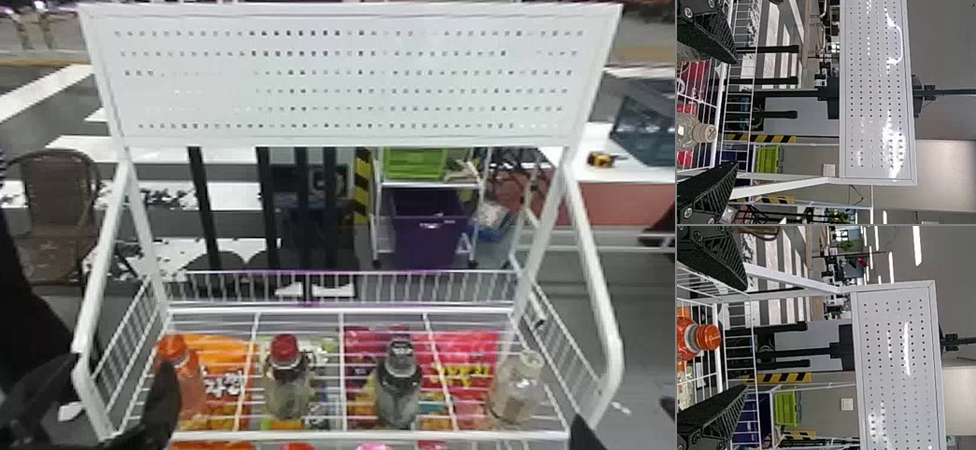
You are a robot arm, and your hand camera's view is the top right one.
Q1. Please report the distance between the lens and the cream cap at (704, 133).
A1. About 309 millimetres

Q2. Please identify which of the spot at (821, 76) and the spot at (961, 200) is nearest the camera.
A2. The spot at (961, 200)

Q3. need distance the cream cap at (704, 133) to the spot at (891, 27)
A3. About 540 millimetres

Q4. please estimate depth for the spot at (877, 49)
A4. About 573 millimetres

